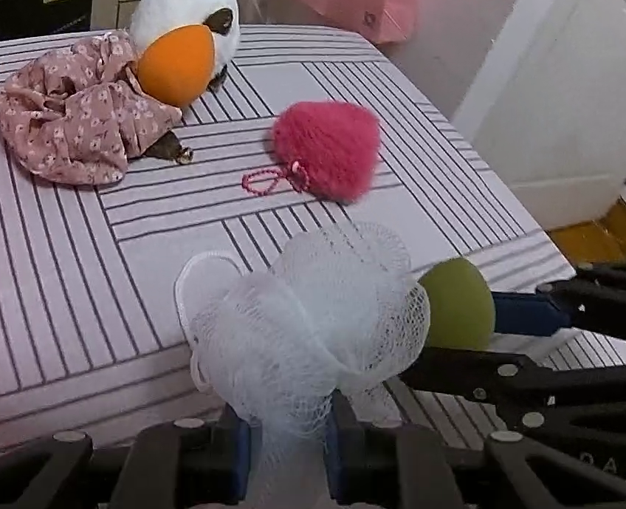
**Question:** At what distance from the camera does the white plush seen at (196, 7) appear (centimetres)? Just the number.
**Answer:** 29.8

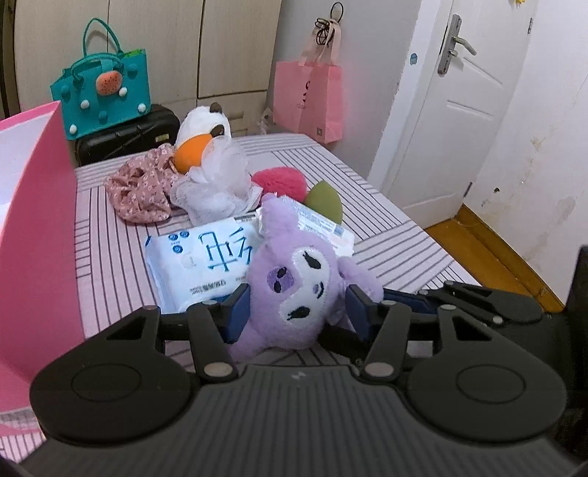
**Question:** At what distance from the camera does the purple plush toy seen at (294, 290) appear (centimetres)? Just the number.
**Answer:** 15.2

